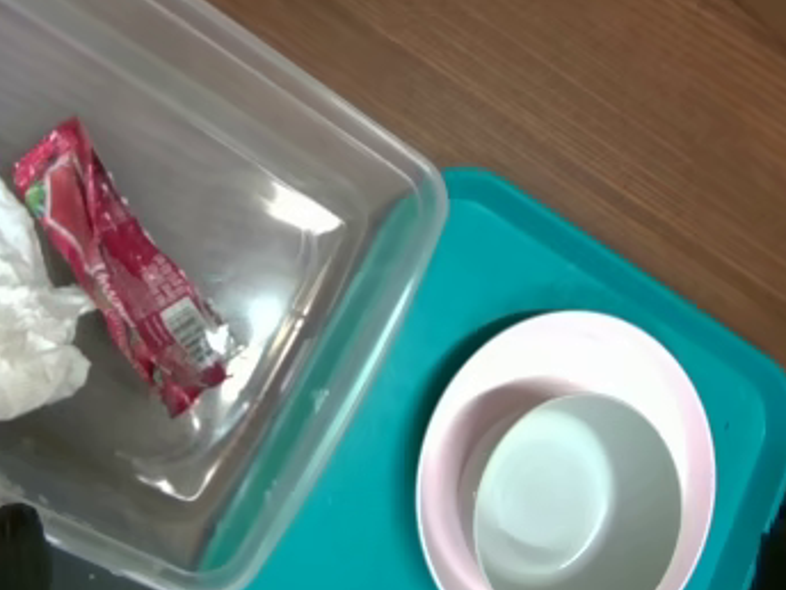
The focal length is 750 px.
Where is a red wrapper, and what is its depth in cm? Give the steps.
Position in the image: (163, 323)
Opposite edges: (36, 148), (207, 388)
Apparent size = √((207 - 36)² + (388 - 148)²) = 295 px
Real size ≈ 12.9 cm
Distance = focal length × real size / apparent size = 750 × 12.9 / 295 = 32.8 cm
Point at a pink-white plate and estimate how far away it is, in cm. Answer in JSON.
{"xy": [570, 353], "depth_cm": 41.5}
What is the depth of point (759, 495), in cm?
46.0
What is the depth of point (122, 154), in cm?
35.0
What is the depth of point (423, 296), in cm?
39.9
